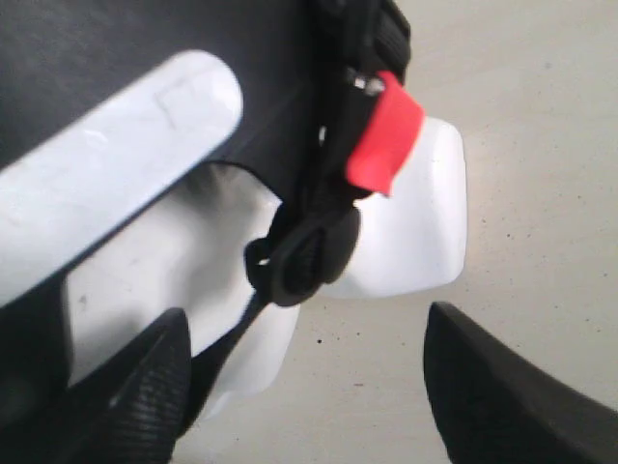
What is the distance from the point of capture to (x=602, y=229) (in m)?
0.31

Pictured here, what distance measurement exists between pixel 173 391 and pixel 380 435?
34.7cm

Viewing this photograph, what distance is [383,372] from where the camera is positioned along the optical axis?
0.40 meters

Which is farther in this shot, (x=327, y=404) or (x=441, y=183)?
(x=327, y=404)

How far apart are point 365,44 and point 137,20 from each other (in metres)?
0.05

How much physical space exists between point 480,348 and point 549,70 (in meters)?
0.30

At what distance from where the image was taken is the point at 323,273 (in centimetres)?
12.7

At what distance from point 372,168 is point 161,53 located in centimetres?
5.5

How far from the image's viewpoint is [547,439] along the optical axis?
65 mm

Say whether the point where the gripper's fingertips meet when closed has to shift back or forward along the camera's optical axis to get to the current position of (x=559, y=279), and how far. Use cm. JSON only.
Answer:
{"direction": "forward", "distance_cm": 20.4}

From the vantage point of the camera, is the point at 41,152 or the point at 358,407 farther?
the point at 358,407

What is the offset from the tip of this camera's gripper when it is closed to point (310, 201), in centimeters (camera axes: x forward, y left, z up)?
(0.0, -0.1, 3.4)

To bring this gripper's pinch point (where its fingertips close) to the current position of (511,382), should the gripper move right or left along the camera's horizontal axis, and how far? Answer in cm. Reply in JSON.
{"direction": "right", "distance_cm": 3.5}

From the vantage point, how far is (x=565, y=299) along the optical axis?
32.1 cm

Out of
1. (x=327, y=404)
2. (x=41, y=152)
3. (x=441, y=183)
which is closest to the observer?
(x=41, y=152)

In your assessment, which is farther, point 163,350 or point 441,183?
point 441,183

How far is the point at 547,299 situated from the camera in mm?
328

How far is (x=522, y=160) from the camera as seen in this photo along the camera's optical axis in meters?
0.34

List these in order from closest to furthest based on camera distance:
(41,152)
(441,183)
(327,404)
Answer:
(41,152) → (441,183) → (327,404)

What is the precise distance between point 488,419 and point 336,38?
0.09 metres

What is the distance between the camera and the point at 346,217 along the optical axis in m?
0.13

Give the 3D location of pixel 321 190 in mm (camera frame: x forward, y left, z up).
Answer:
(120, -3, 5)

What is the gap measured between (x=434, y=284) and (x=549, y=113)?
0.471 ft

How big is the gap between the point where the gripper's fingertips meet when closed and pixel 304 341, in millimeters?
351

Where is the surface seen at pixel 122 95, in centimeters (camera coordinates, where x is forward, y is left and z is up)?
(9.5, 3.7, 2.3)

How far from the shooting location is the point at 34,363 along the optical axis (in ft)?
0.30

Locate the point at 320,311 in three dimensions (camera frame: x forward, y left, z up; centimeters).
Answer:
(44.9, -1.2, -9.5)
